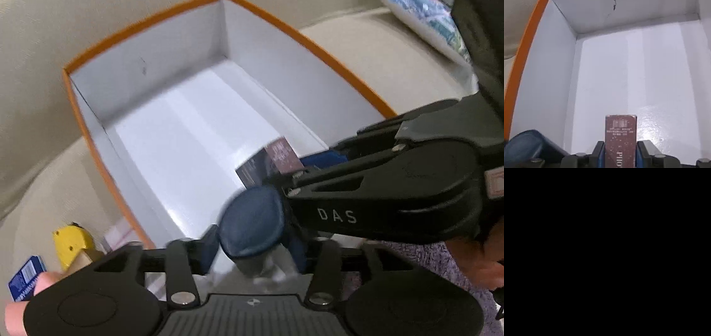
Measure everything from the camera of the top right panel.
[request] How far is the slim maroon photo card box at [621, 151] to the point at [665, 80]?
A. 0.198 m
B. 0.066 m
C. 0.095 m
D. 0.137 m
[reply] D
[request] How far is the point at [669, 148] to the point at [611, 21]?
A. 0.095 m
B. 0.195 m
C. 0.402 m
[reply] B
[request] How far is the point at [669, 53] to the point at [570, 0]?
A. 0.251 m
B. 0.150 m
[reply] B
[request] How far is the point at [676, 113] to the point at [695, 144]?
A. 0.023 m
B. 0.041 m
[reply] B
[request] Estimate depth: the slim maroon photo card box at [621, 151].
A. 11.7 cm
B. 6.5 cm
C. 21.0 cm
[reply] A
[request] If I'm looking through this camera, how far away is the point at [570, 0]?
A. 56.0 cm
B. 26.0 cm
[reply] B
